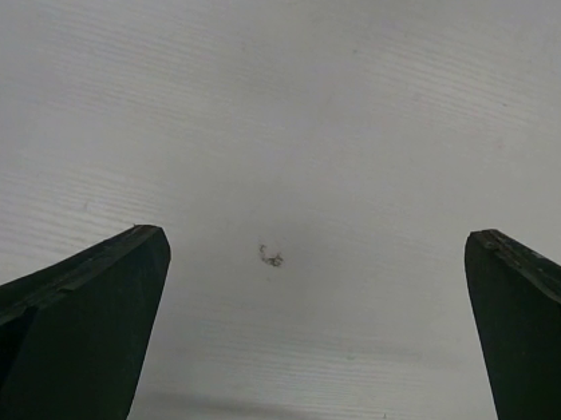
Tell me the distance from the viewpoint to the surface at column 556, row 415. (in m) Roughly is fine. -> About 0.09 m
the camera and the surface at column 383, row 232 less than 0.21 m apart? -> Nope
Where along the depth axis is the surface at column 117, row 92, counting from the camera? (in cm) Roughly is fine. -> About 27 cm
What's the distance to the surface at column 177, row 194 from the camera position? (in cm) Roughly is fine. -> About 29 cm
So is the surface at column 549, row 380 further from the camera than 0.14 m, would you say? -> Nope
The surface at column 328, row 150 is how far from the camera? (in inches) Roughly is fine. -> About 12 in
